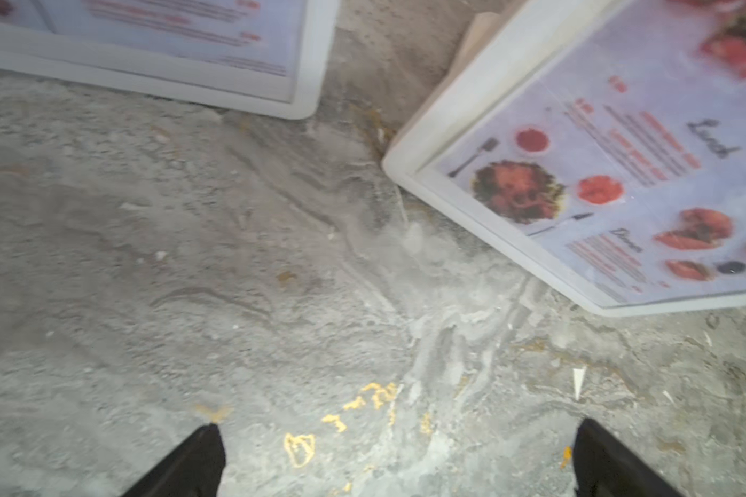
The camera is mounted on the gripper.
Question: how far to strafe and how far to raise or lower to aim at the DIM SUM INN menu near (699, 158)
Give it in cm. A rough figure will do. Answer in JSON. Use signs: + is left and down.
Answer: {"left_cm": -10, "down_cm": -6}

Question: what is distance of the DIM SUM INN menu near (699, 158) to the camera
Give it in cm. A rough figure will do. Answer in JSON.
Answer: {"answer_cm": 11}

